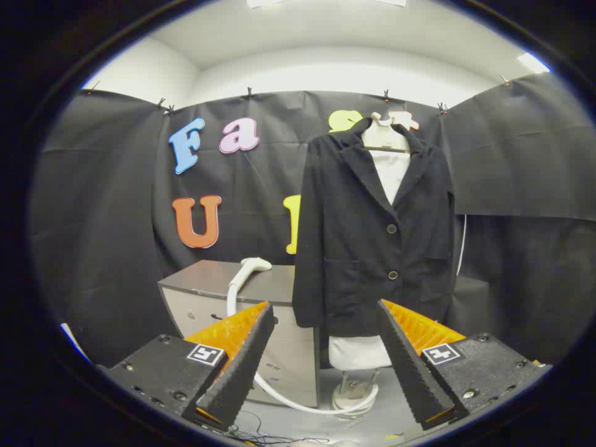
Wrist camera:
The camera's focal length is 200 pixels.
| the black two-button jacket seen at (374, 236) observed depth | 0.447 meters |
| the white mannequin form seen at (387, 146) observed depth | 0.477 meters |
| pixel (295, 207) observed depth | 0.941 meters |
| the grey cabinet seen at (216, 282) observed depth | 0.590 meters |
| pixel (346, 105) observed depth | 0.892 meters |
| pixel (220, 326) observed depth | 0.103 meters |
